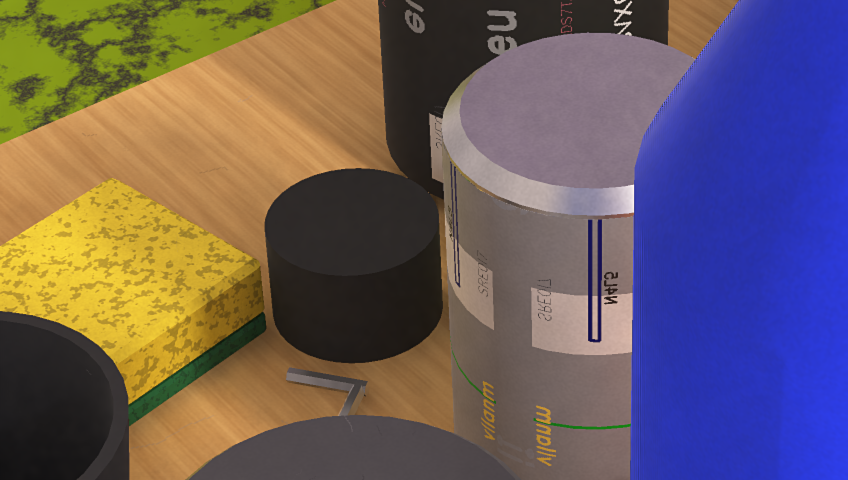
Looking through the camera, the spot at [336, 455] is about 49.2 cm away.
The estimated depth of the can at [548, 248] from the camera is 54.3 cm.
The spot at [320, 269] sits 66.6 cm from the camera.
